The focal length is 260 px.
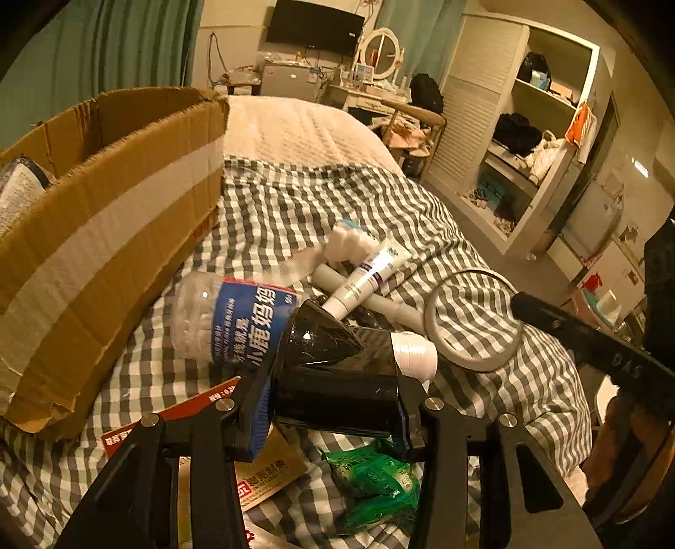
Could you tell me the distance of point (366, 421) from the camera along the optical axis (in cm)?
8.6

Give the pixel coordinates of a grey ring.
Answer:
(473,368)

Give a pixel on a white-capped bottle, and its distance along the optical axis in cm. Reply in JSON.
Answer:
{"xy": [416, 355], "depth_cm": 14.2}

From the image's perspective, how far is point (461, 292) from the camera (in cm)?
26.2

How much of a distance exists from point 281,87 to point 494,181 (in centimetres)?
193.3

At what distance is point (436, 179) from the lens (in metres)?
2.229

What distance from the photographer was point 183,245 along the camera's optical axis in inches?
7.91

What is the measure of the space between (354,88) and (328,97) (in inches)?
9.28

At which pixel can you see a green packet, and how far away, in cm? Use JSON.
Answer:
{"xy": [371, 477], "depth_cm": 12.5}

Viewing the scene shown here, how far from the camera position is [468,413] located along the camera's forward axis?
0.165 m

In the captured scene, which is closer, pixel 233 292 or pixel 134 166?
pixel 134 166

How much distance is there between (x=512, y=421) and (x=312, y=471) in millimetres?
126

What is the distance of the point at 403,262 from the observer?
26.0cm

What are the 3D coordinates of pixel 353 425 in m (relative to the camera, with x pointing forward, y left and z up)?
(0.087, -0.010, -0.051)

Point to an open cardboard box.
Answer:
(106, 220)

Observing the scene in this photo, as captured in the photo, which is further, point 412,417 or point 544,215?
point 544,215

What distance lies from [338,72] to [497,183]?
1.670m

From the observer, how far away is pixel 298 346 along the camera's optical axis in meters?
0.100

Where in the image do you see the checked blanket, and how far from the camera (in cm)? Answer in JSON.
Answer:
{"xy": [321, 199], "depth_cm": 34.1}

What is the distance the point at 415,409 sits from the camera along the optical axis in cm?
7.5

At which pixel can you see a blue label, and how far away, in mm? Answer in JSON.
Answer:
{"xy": [236, 321], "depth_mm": 146}

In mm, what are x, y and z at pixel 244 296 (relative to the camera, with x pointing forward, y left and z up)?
(154, 51, -5)

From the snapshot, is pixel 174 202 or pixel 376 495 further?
pixel 174 202
